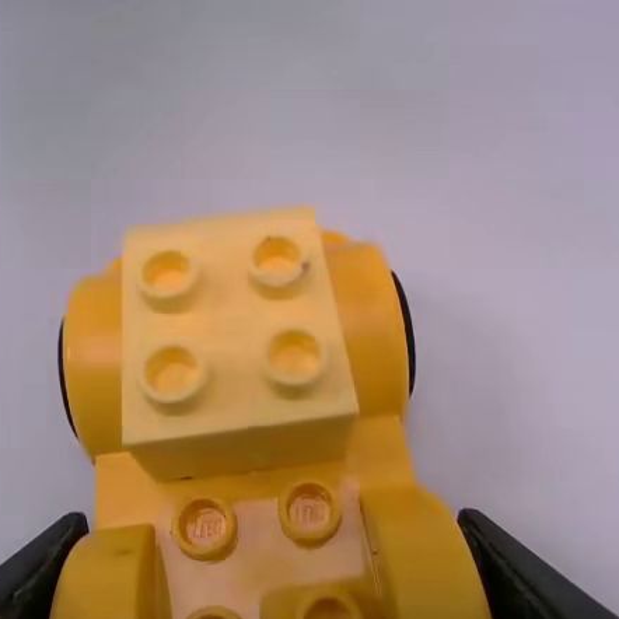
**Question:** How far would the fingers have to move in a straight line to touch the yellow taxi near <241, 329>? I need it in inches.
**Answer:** 1.6 in

